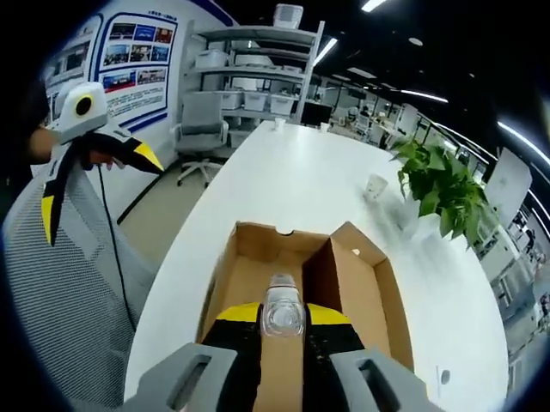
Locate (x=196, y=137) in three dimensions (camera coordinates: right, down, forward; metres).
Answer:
(-0.961, -0.899, 1.664)

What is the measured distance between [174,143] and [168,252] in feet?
5.78

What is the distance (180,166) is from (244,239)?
226.4cm

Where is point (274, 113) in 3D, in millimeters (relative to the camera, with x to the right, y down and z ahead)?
(-120, -1263, 1888)

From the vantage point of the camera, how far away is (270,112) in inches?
75.00

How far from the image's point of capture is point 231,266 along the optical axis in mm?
285

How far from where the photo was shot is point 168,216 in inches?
53.82

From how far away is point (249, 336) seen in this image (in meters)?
0.07

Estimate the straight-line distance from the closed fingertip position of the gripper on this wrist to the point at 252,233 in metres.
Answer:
0.18

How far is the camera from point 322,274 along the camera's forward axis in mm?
272

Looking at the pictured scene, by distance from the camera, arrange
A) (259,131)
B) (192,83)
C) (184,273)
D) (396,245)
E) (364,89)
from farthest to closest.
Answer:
(364,89)
(192,83)
(259,131)
(396,245)
(184,273)

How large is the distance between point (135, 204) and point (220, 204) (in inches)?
64.11

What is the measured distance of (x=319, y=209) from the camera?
0.50 m

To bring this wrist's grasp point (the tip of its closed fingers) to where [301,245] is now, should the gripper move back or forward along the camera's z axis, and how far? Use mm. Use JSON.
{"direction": "forward", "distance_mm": 176}

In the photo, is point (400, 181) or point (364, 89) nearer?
point (400, 181)

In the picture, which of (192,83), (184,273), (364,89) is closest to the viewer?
(184,273)

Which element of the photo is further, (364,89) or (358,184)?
(364,89)

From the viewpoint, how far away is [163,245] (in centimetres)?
114.7

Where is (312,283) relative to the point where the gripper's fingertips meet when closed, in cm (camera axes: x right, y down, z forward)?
(3.6, 5.4, 16.9)

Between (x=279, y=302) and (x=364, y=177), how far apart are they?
787 millimetres

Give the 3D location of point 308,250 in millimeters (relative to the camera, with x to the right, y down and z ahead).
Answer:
(42, 52, 308)

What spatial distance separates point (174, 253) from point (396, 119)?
697.0 cm

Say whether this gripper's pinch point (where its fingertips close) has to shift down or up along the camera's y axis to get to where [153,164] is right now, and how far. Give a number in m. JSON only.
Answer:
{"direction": "up", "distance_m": 0.122}

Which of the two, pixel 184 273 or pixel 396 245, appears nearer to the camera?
pixel 184 273

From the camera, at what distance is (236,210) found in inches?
16.85

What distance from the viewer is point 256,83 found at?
323.5 centimetres

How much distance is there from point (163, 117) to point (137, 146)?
2.00 metres
